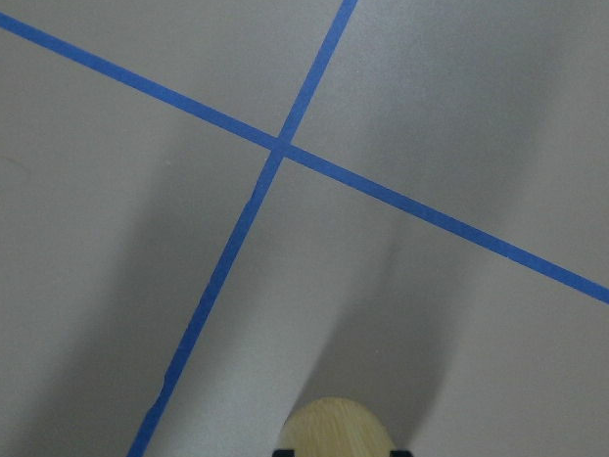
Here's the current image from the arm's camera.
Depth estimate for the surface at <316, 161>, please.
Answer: 0.325 m
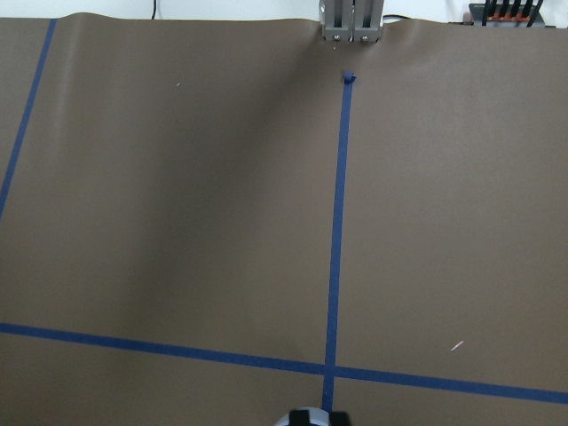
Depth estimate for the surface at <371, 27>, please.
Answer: 0.465 m
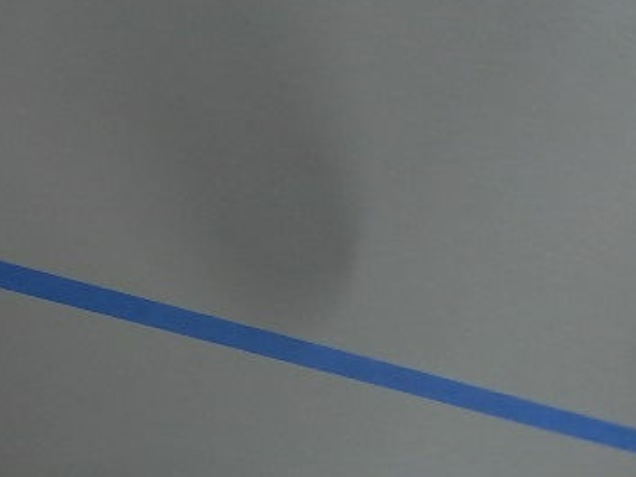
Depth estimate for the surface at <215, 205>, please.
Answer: 0.317 m
